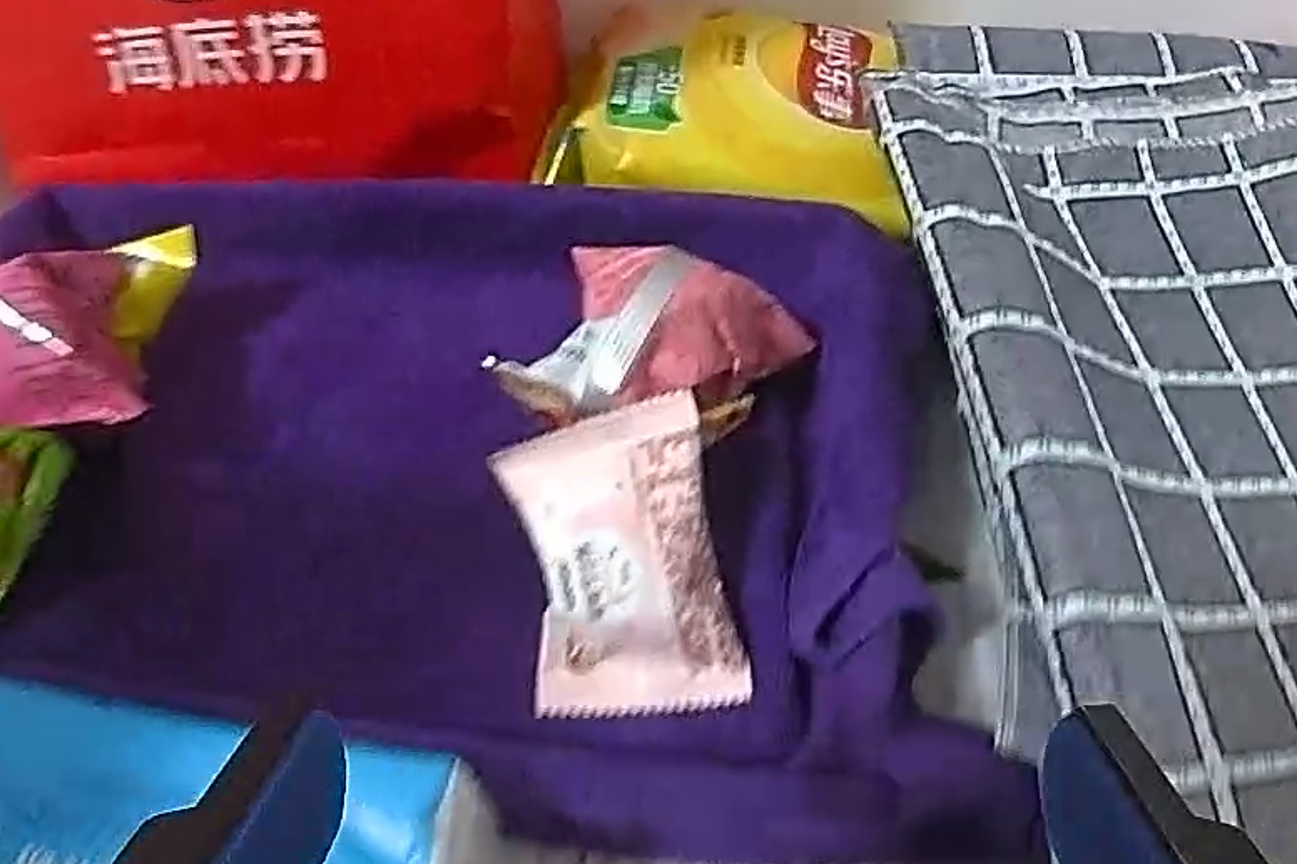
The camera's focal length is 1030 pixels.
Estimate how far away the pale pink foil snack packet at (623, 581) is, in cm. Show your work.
True span ≈ 7.5 cm
Endpoints: (593, 419), (648, 713)
Span in the image = √((648 − 593)² + (713 − 419)²) = 299 px
Distance from the camera = focal length × true span / span in the image = 1030 × 7.5 / 299 = 25.8 cm
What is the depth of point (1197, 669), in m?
0.221
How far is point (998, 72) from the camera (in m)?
0.362
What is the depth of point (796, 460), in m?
0.294
